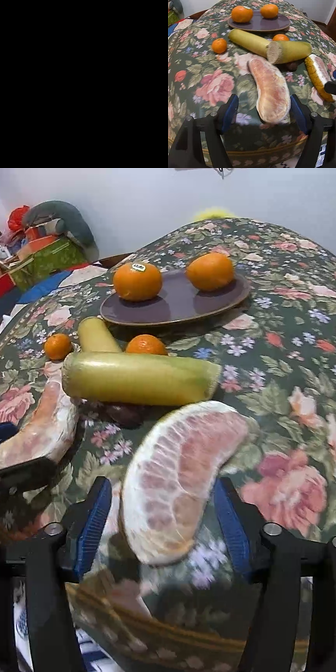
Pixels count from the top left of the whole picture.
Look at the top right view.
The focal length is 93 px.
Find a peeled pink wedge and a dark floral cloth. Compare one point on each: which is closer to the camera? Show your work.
Peeled pink wedge: at (271, 90), depth ≈ 10.7 cm
Dark floral cloth: at (193, 68), depth ≈ 13.4 cm
Depths: 10.7 < 13.4
Answer: peeled pink wedge
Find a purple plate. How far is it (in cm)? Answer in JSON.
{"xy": [271, 24], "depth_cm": 25.7}
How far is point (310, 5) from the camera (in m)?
1.32
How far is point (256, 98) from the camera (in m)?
0.12
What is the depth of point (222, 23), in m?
0.25
